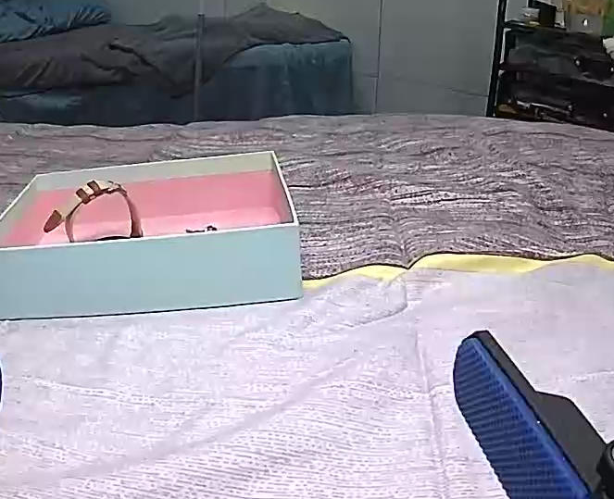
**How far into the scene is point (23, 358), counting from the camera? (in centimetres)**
28 cm

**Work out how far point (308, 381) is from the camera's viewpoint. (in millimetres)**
264 mm

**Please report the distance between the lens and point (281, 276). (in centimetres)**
33 cm

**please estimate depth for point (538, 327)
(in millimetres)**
289 mm

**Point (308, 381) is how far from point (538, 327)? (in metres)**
0.13 m

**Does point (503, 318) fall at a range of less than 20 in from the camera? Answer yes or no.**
yes

